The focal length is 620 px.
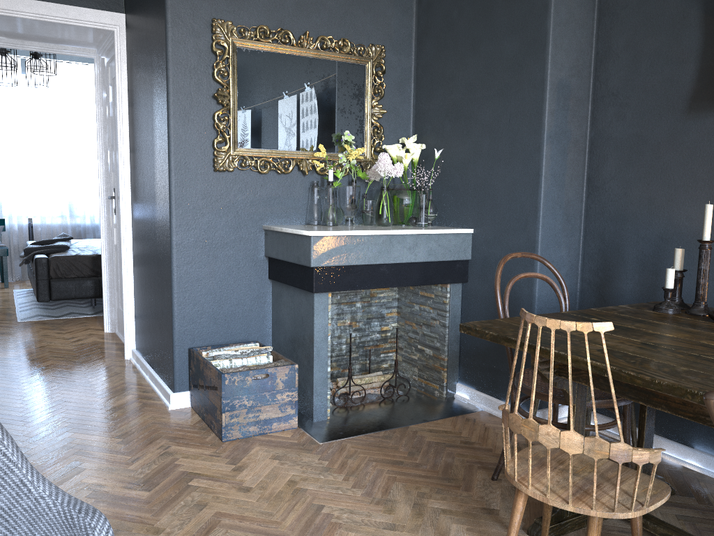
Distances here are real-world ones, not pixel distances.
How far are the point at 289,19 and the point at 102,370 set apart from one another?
245cm

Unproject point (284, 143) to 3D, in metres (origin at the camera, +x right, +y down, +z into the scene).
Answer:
(-0.40, -0.75, 3.43)

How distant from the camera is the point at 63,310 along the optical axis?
19.6ft

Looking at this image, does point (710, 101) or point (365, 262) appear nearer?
point (710, 101)

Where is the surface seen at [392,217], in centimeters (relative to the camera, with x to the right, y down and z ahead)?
(20, -34, 349)

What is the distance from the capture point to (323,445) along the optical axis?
2842 millimetres

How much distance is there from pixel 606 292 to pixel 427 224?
1.02 metres

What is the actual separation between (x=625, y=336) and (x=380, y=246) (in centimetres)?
146

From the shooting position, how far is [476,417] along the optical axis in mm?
3249

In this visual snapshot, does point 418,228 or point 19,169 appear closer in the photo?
point 418,228

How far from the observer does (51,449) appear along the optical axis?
2.75 metres

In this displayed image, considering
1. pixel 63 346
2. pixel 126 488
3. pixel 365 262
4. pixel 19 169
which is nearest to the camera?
pixel 126 488

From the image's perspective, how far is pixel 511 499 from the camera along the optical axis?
7.75 feet

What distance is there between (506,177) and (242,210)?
55.7 inches

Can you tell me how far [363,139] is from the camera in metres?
3.68

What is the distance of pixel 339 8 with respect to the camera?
11.5 ft

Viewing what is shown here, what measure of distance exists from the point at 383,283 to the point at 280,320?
2.11 ft

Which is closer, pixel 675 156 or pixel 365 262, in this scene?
pixel 675 156

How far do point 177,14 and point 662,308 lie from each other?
2.61m

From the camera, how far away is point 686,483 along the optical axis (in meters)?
2.52

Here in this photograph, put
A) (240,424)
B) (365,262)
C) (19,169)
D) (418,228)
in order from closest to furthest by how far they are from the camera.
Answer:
(240,424) < (365,262) < (418,228) < (19,169)

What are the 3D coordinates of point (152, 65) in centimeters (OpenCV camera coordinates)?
(-112, -116, 338)

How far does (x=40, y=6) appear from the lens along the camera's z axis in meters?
3.74
